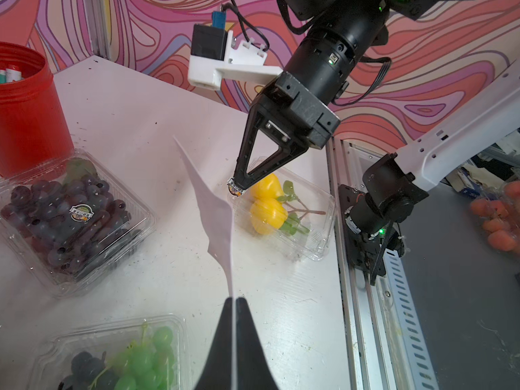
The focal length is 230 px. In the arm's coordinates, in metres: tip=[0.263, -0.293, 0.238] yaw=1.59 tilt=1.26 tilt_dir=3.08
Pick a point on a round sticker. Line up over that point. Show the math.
Round sticker: pixel (81, 212)
Going straight down, the gripper lands at: (183, 381)
Error right in the image ≈ -0.151 m
Error up in the image ≈ 0.139 m
Image right, in the arm's axes = (cos(yaw), sin(yaw)) = (cos(1.59), sin(1.59)) = (-0.019, 1.000)
Image up, in the arm's axes = (-sin(yaw), cos(yaw)) = (-1.000, -0.019)
Move = error right × image right + error up × image up = -0.151 × (-0.019, 1.000) + 0.139 × (-1.000, -0.019) = (-0.136, -0.154) m
Target = tip + move = (0.263, -0.293) + (-0.136, -0.154) = (0.127, -0.447) m
Length of the move = √((-0.136)² + (-0.154)²) = 0.205 m
Lined up before the move (within 0.02 m)? 0.205 ≥ 0.02, so no
